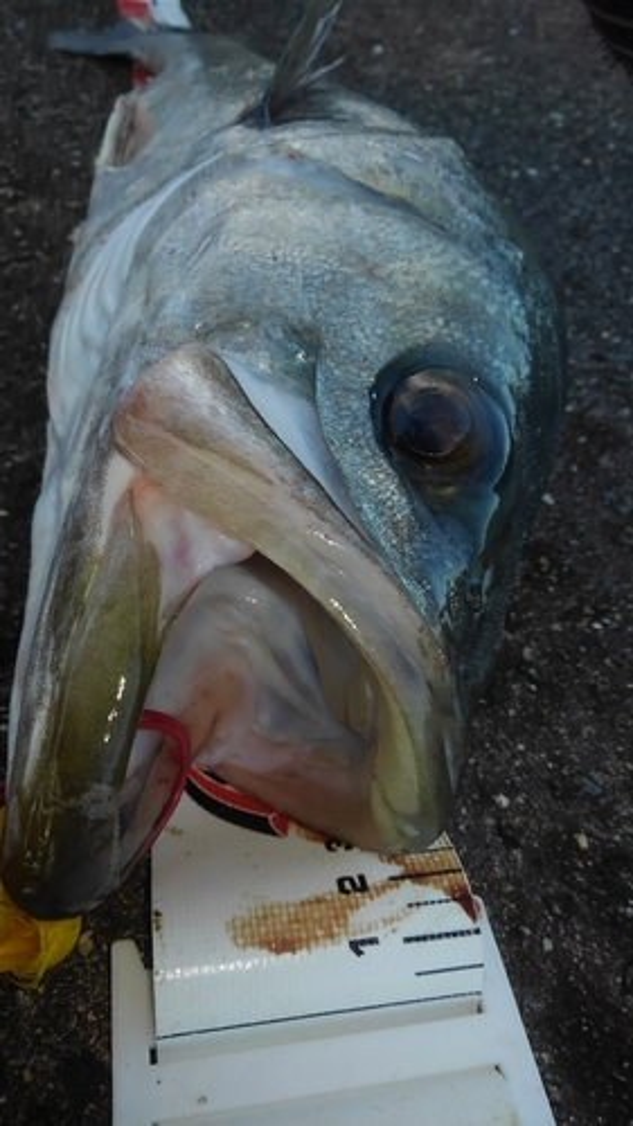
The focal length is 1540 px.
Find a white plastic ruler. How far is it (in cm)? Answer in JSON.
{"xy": [300, 926], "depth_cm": 23.0}
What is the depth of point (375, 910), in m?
0.234
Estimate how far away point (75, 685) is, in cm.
19.2
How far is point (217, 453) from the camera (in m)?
0.192
